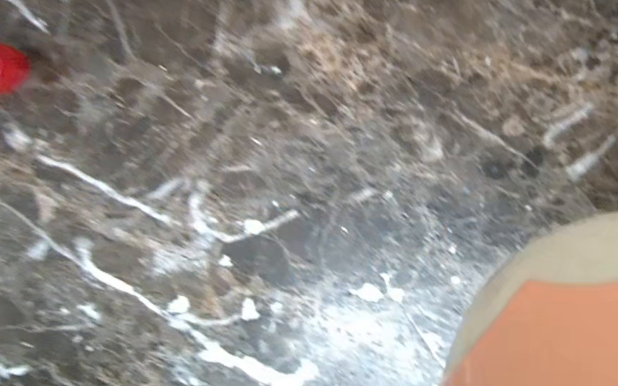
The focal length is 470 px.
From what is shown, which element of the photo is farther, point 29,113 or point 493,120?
point 29,113

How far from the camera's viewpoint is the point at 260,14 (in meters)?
0.23

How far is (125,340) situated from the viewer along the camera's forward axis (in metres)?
0.28

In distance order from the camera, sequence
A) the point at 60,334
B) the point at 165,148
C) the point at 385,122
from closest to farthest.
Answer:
the point at 385,122, the point at 165,148, the point at 60,334

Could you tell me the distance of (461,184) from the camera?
7.69 inches

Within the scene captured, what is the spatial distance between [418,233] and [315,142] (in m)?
0.06

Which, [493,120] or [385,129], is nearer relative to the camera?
[493,120]

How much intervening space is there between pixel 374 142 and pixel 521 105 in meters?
0.07

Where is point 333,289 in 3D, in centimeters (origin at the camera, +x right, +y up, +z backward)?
(1.4, -4.2, -22.9)

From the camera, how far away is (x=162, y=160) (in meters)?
0.26

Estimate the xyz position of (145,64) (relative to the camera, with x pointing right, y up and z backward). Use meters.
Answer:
(-0.073, 0.058, -0.257)

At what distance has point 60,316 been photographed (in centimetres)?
30.2

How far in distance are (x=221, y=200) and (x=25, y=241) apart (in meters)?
0.12

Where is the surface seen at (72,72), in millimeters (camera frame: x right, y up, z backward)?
(-111, 57, -276)

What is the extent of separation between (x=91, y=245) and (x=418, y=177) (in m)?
0.18

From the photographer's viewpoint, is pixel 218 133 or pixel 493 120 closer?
pixel 493 120

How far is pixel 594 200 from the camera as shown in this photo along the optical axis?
0.561ft

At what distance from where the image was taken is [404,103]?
0.20 metres

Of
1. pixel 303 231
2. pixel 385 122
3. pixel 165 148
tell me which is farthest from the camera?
pixel 165 148

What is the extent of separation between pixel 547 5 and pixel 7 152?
0.926 ft

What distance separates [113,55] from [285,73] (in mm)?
91

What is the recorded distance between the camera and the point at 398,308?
0.707 ft

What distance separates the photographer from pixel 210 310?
260 mm
